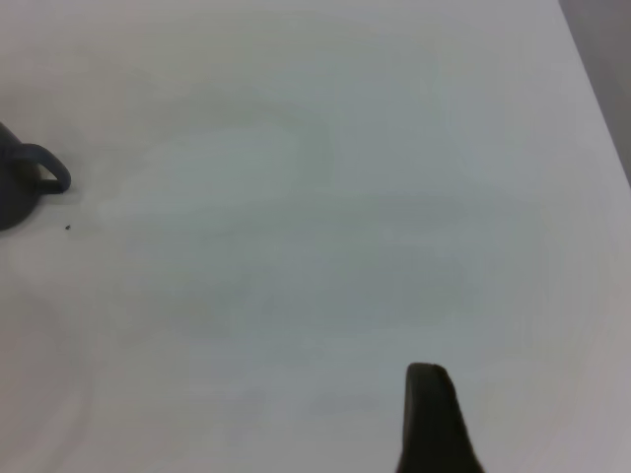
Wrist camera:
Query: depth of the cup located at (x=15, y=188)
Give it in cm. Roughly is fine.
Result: Approximately 53 centimeters.
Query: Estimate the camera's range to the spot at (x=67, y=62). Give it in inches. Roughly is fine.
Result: Approximately 26 inches.
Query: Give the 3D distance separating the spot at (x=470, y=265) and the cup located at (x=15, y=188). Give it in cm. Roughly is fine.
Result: Estimated: 41 centimeters.
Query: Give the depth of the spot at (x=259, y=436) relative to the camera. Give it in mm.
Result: It's roughly 459 millimeters from the lens.
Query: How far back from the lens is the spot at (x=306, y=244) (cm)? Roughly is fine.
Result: Close to 54 centimeters.
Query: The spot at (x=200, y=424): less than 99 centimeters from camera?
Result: yep
